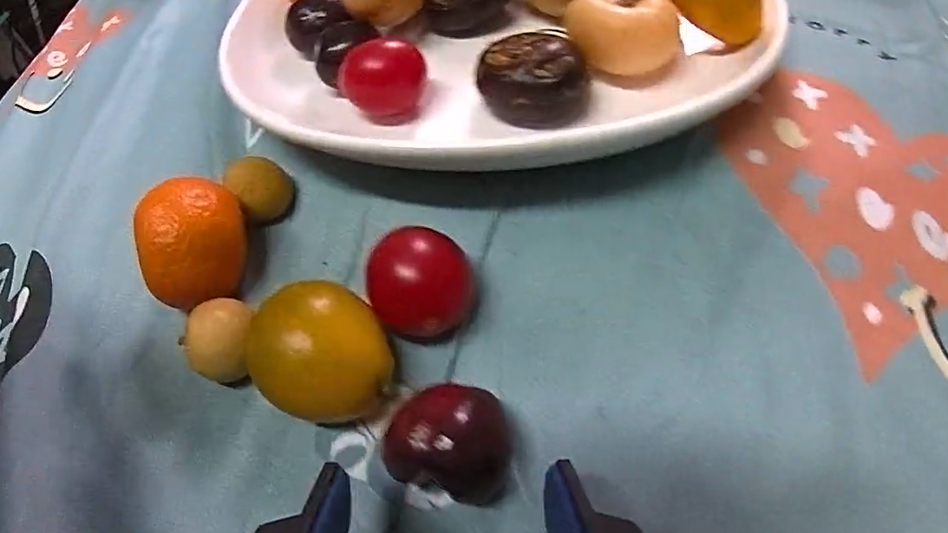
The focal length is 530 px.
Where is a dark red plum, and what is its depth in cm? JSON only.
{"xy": [449, 443], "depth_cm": 12.6}
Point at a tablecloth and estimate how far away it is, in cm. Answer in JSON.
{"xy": [716, 382], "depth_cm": 13.7}
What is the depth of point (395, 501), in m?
0.14
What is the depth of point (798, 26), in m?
0.19
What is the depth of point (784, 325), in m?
0.14
